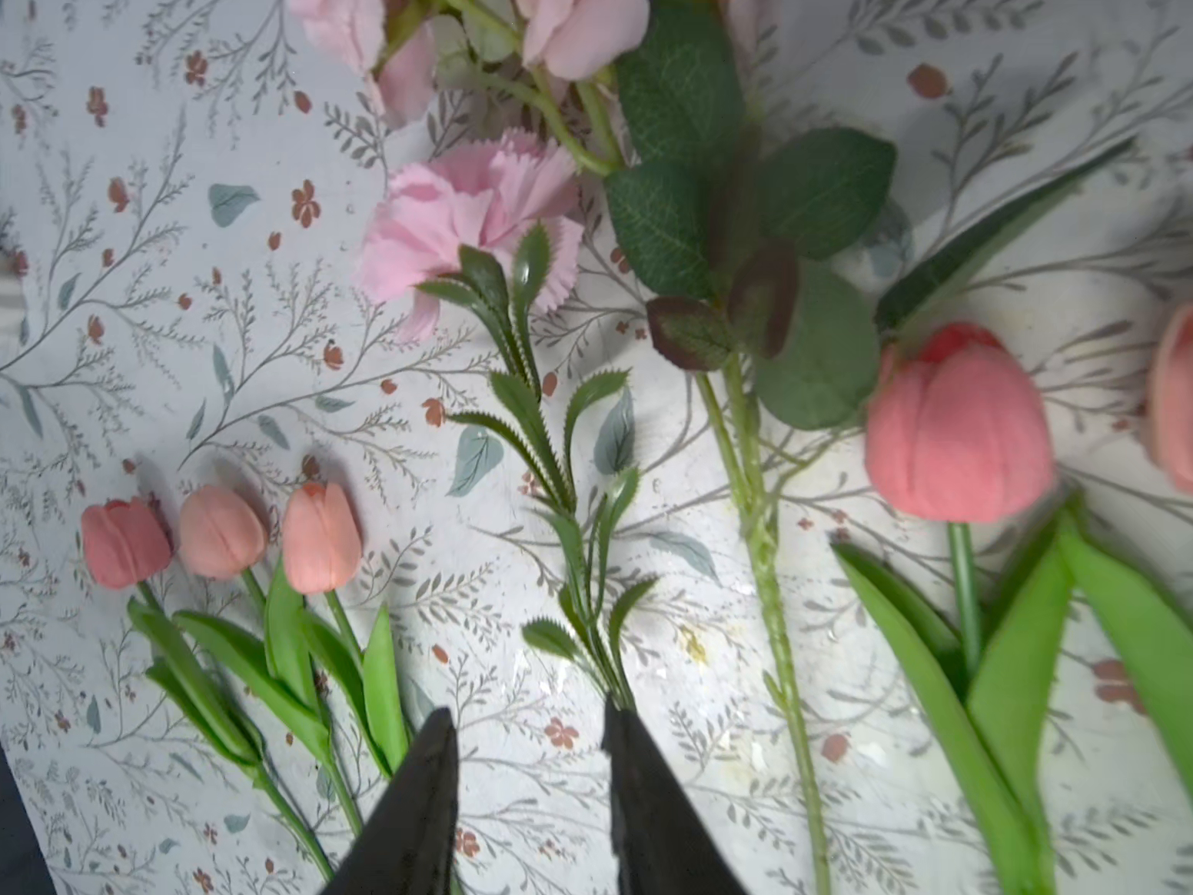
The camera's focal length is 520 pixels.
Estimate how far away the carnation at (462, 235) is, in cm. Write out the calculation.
True span ~ 6.2 cm
Edge pixels: (360, 260), (567, 211)
Apparent span = sqrt((567 - 360)**2 + (260 - 211)**2) = 213 px
Distance from the camera = focal length * true span / apparent span = 520 * 6.2 / 213 = 15.1 cm
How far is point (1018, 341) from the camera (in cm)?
13.8
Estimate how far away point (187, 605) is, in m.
0.312
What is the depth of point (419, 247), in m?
0.147
